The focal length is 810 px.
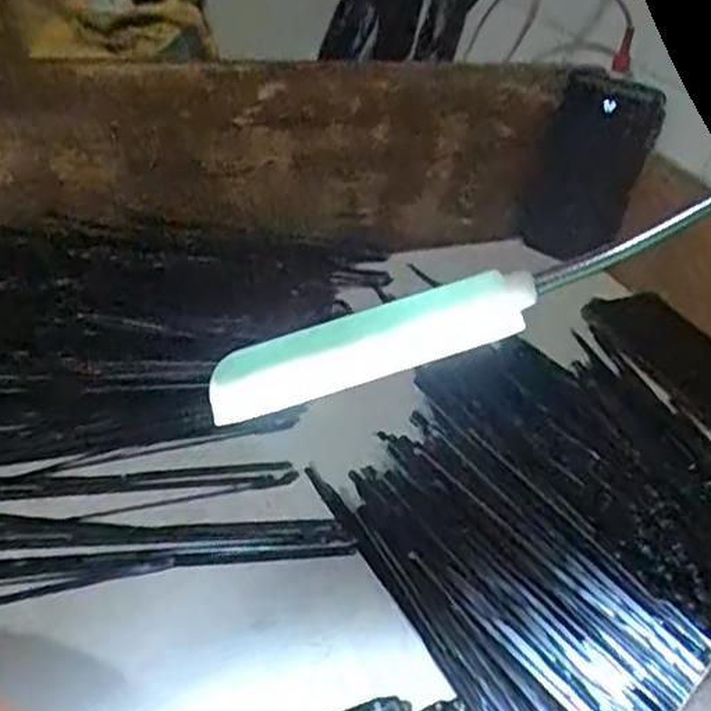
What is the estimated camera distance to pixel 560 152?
648mm

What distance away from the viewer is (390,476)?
440 mm

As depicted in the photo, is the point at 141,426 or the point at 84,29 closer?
the point at 141,426

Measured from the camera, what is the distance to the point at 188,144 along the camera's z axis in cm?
54.8

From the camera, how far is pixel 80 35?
1.337m

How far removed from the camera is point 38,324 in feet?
1.621

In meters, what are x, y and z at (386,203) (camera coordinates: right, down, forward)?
(0.025, -0.122, 0.651)

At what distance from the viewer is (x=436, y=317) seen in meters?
0.210

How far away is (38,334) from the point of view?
48.0cm

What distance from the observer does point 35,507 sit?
40.7cm

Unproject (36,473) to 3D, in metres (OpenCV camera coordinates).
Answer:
(-0.165, 0.061, 0.418)

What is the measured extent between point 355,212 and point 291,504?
0.948 ft

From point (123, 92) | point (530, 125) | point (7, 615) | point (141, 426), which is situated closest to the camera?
point (7, 615)

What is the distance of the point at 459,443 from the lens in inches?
17.08

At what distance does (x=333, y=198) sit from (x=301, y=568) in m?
0.318

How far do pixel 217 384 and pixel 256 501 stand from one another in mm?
232

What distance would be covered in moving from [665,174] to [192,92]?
1.219 ft

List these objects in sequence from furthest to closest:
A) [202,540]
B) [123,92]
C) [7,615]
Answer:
[123,92], [202,540], [7,615]

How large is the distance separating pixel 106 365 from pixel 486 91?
1.127 ft

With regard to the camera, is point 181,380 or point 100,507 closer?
point 100,507

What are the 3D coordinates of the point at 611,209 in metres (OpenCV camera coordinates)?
(0.209, -0.120, 0.665)

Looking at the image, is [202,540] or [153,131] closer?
[202,540]

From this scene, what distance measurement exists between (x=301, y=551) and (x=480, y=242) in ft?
1.268
